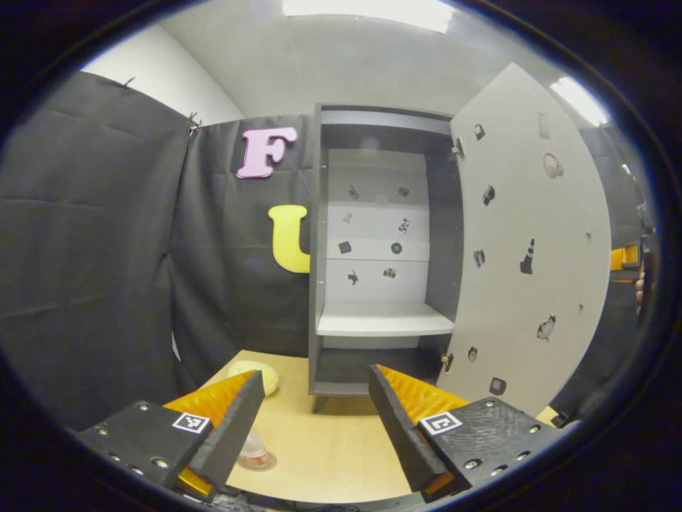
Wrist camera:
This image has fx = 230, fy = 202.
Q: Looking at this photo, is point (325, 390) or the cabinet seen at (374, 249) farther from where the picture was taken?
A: the cabinet seen at (374, 249)
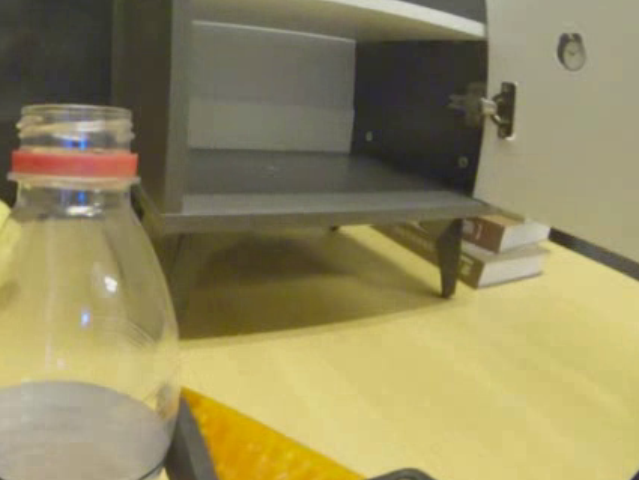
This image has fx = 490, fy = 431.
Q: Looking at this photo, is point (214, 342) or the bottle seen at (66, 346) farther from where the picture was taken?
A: point (214, 342)
